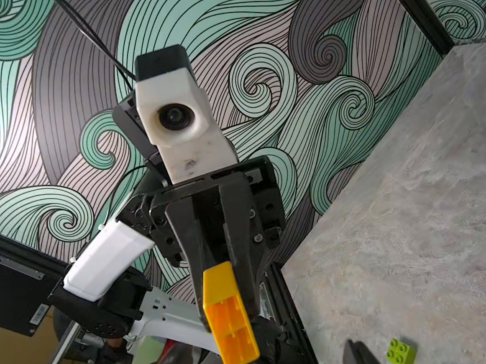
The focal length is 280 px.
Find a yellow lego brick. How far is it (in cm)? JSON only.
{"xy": [227, 317], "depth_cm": 13.1}
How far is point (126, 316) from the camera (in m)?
0.444
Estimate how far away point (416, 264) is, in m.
0.478
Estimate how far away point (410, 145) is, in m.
0.621
